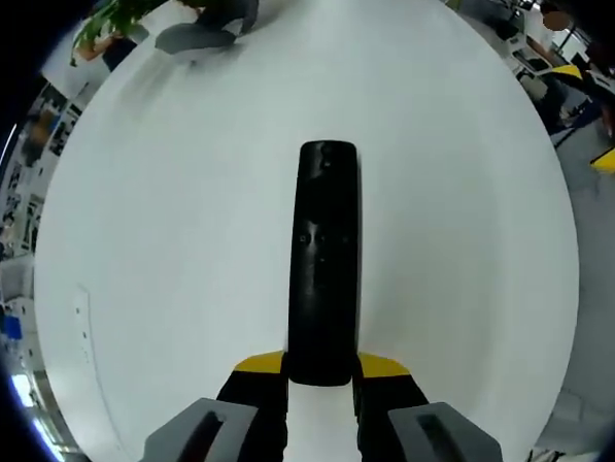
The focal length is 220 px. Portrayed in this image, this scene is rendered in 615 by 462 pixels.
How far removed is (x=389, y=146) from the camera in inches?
5.76

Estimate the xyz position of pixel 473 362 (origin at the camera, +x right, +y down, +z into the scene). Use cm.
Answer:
(12.1, 9.6, 10.4)

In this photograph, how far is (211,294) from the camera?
13.8 centimetres

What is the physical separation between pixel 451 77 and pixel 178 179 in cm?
30.1

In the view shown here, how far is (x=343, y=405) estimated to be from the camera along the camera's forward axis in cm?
11.1

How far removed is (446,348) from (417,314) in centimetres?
3.7

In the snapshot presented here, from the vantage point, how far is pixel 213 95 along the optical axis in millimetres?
183

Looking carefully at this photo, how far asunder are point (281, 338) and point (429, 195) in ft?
0.46

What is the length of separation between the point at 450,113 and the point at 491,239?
12.0 centimetres

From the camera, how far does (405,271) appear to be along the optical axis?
12.7 centimetres

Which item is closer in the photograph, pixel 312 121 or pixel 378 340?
pixel 378 340

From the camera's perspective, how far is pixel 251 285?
0.448ft

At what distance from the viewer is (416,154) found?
5.63 inches

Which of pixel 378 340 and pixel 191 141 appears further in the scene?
pixel 191 141

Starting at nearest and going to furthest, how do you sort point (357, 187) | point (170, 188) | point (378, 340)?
1. point (378, 340)
2. point (357, 187)
3. point (170, 188)

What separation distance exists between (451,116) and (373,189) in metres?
0.12

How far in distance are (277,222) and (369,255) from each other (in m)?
0.06

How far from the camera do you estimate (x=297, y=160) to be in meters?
0.15

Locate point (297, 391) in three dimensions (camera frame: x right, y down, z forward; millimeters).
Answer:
(-9, 106, 117)

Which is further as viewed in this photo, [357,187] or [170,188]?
[170,188]

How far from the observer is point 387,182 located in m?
0.14

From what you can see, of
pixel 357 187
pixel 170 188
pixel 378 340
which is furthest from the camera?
pixel 170 188

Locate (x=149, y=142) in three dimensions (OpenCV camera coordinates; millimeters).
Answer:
(-179, -101, 183)
